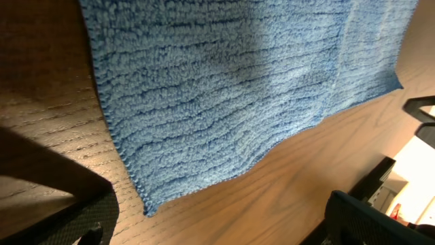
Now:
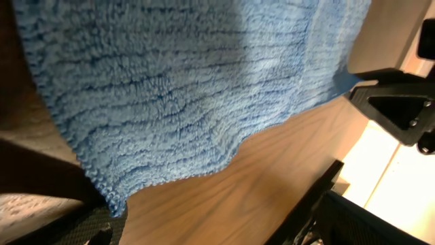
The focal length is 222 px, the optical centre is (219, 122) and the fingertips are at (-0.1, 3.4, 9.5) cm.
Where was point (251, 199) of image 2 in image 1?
[286, 196]
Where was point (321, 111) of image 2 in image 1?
[362, 109]
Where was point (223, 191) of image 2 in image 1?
[258, 190]
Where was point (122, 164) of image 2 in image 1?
[162, 174]
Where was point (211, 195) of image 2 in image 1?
[246, 193]
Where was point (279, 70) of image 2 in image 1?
[310, 77]
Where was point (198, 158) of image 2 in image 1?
[225, 165]
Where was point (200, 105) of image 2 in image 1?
[228, 122]
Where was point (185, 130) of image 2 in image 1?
[212, 142]
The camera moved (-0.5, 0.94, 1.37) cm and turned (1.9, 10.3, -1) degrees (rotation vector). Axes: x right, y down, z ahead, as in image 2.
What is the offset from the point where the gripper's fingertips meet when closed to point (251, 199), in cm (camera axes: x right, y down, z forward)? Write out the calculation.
In image 1: (286, 196)
Lens distortion: small
Corrected for the turn = (286, 196) rotated by (-1.9, -10.3, 1) degrees = (243, 202)
Shift in x = 243 - 251 = -8 px, too small to triangulate
Depth ~ 22.4 cm
Right of the camera = (x - centre x) * depth / focal length = (251 - 219) * 22.4 / 222 = 3.2 cm
Down from the camera = (y - centre y) * depth / focal length = (199 - 122) * 22.4 / 222 = 7.8 cm
From the fingertips = (right, down, depth) - fingertips = (3.2, 7.8, 22.4) - (-0.1, 3.4, 9.5) = (3.3, 4.4, 12.9) cm
Between the fingers? no
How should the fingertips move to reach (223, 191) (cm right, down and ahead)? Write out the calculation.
In image 1: (258, 190)
Lens distortion: small
Corrected for the turn = (258, 190) rotated by (-1.9, -10.3, 1) degrees = (217, 197)
Shift in x = 217 - 223 = -6 px, too small to triangulate
Depth ~ 17.3 cm
Right of the camera = (x - centre x) * depth / focal length = (223 - 219) * 17.3 / 222 = 0.3 cm
Down from the camera = (y - centre y) * depth / focal length = (191 - 122) * 17.3 / 222 = 5.4 cm
From the fingertips = (right, down, depth) - fingertips = (0.3, 5.4, 17.3) - (-0.1, 3.4, 9.5) = (0.4, 2.0, 7.8) cm
Between the fingers? no
